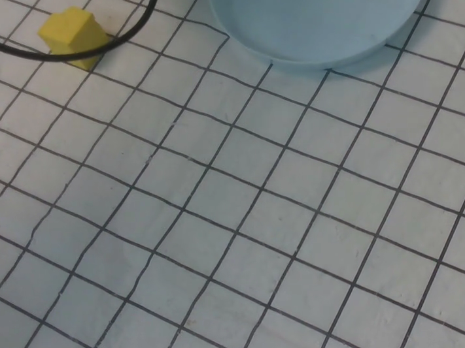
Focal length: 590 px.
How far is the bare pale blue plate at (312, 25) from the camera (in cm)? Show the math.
True size ≈ 15.4 cm
Edge pixels: (221, 25), (402, 25)
Size in the image = 402 - 221 = 181 px
Depth = focal length · true size / size in the image = 590 · 15.4 / 181 = 50.2 cm
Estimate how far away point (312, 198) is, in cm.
45.0
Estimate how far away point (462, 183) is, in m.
0.441
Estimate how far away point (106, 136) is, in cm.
49.5
